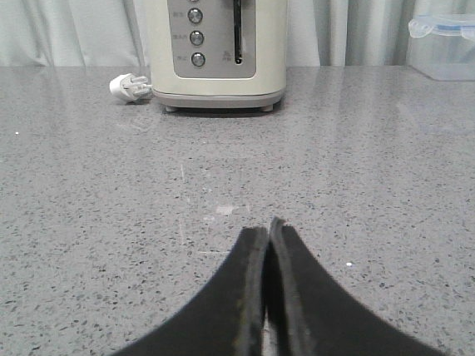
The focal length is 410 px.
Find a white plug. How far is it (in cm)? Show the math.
Pixel: (128, 86)
Endpoints: (130, 73), (130, 101)
Span in pixels = 101 − 73 = 28 px
Actual span ≈ 3.3 cm
Depth = focal length × actual span ÷ span in pixels = 410 × 3.3 ÷ 28 = 48.3 cm
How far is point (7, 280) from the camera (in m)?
0.218
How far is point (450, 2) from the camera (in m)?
0.663
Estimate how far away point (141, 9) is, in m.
0.639
